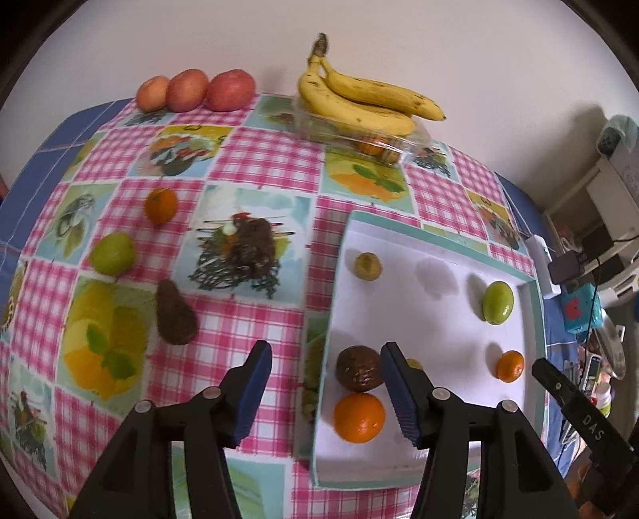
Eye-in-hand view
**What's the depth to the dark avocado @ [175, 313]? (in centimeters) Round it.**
Roughly 15 cm.

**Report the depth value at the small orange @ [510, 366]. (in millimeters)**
Roughly 193 mm.

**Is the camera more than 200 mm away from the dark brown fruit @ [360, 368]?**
No.

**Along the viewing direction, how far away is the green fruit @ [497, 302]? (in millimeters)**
Roughly 214 mm.

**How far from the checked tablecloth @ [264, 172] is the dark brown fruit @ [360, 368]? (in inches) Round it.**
Roughly 9 in.

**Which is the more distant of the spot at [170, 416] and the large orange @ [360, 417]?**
The large orange @ [360, 417].

